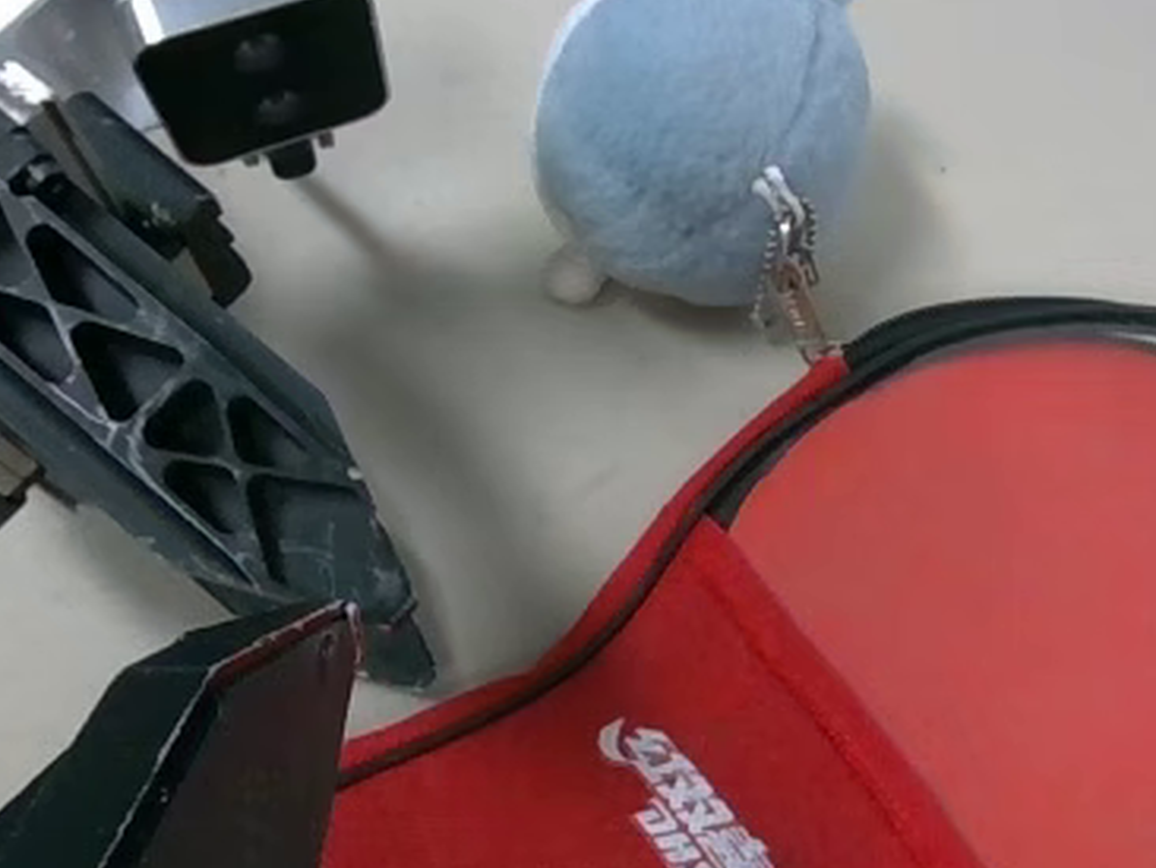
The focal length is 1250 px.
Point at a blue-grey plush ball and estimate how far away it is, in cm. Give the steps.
Pixel: (696, 105)
Opposite edges: (540, 75), (867, 126)
Size in pixels = √((867 − 540)² + (126 − 75)²) = 331 px
True size ≈ 6.9 cm
Distance = focal length × true size / size in pixels = 1250 × 6.9 / 331 = 26.1 cm
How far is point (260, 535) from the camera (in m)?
0.154
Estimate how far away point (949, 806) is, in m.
0.223
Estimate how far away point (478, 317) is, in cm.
28.5
